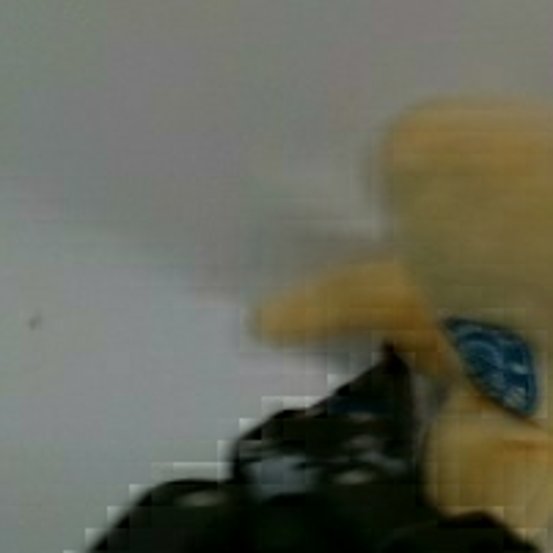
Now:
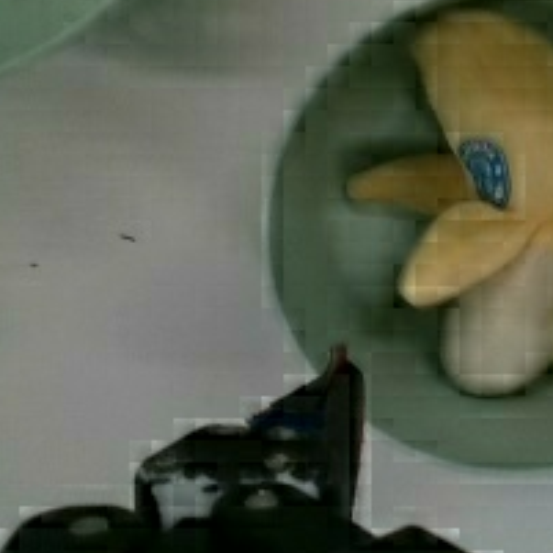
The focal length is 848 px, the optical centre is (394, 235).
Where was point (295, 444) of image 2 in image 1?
on the gripper
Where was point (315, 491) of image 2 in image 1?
on the gripper
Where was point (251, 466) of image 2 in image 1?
on the gripper
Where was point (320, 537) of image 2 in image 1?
on the gripper
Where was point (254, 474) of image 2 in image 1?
on the gripper
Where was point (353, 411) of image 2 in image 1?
on the gripper
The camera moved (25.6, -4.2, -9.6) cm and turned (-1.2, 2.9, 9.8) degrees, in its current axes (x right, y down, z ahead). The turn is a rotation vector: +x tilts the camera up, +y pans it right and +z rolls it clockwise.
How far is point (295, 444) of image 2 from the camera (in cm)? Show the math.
Match in image 1: it moves with the camera, so can't triangulate
Depth by eye: about 11.9 cm
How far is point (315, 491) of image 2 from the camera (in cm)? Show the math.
Match in image 1: it moves with the camera, so can't triangulate
Depth by eye: about 10.7 cm
